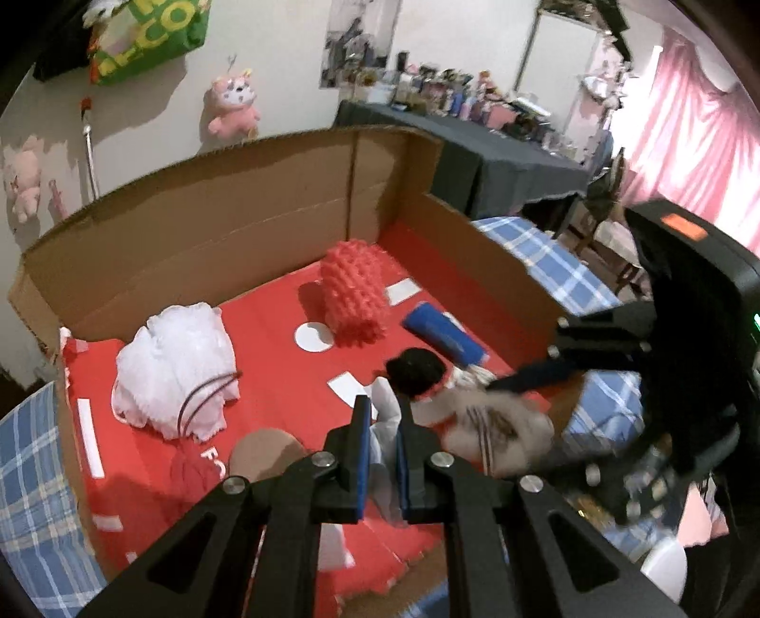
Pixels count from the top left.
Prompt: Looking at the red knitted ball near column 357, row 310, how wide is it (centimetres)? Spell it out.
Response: five centimetres

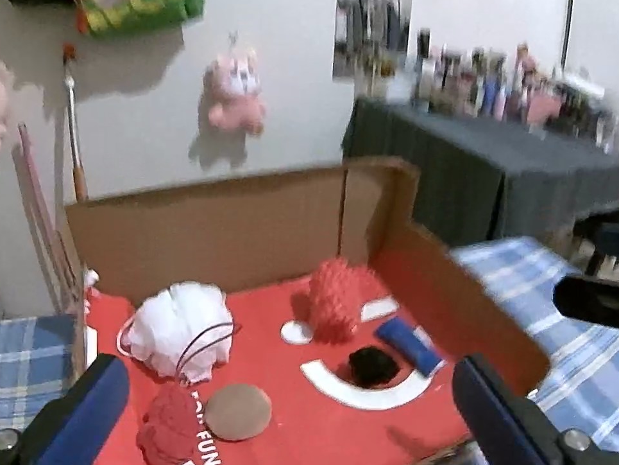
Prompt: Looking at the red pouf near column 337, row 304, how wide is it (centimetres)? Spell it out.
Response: five centimetres

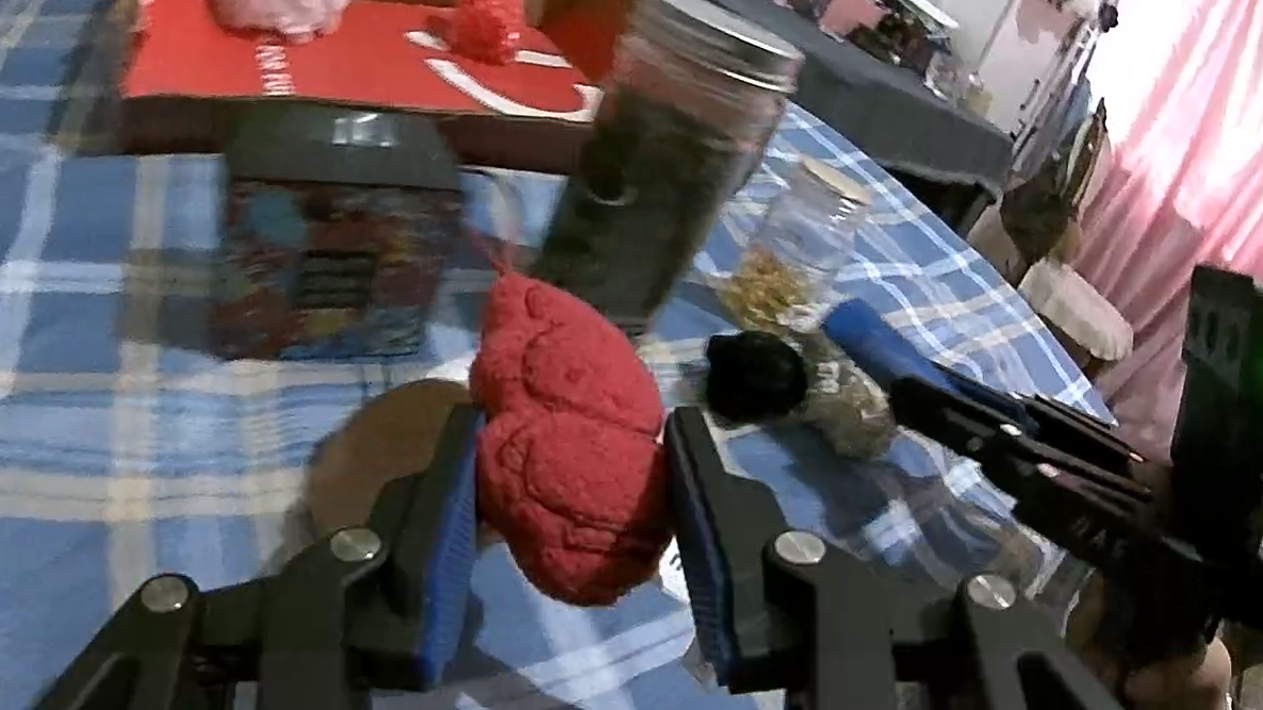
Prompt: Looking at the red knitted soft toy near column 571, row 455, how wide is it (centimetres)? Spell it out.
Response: three centimetres

